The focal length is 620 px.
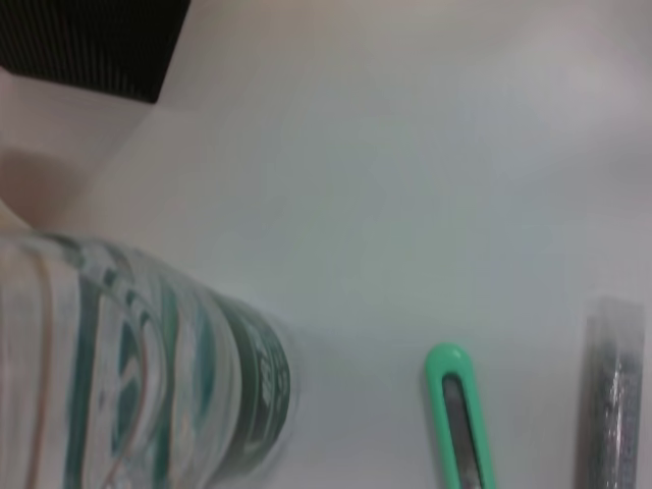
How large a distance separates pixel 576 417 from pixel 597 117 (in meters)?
0.105

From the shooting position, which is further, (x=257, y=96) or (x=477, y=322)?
(x=257, y=96)

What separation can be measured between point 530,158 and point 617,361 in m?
0.076

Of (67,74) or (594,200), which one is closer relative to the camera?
(594,200)

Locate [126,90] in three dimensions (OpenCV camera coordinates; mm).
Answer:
(-76, -62, 249)

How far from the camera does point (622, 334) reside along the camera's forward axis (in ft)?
0.681

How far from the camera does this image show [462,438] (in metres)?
0.205

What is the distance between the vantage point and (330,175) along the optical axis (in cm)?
23.7

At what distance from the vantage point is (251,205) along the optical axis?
24.0cm

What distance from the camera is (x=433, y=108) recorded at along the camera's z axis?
236 millimetres

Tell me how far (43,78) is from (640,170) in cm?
23.8

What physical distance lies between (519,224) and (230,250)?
106 millimetres

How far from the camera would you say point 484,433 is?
0.670ft

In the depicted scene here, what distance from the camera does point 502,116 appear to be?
0.758 ft

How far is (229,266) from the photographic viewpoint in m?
0.236

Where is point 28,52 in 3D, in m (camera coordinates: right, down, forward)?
(-0.111, -0.074, 0.239)

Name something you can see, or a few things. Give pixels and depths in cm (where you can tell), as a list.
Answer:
- bottle [143,371]
- green art knife [465,424]: 20.6 cm
